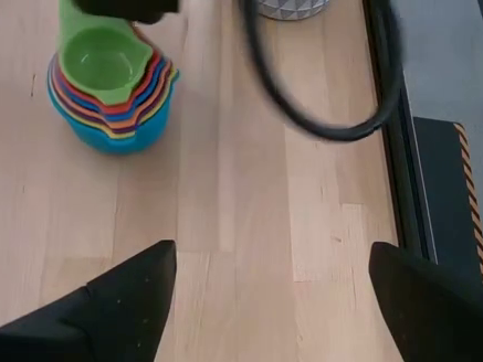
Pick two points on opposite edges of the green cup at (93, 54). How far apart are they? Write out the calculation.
Actual size ~ 5.6 cm
Edges: (60, 42), (143, 73)
Apparent size = sqrt((143 - 60)**2 + (73 - 42)**2) = 89 px
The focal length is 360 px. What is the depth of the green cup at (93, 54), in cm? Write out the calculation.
Depth = focal length * actual size / apparent size = 360 * 5.6 / 89 = 22.7 cm
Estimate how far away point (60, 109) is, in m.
0.243
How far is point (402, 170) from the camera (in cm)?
32.5
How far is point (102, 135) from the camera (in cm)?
25.1
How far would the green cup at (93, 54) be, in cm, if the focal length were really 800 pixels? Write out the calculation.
Depth = focal length * actual size / apparent size = 800 * 5.6 / 89 = 50.3 cm
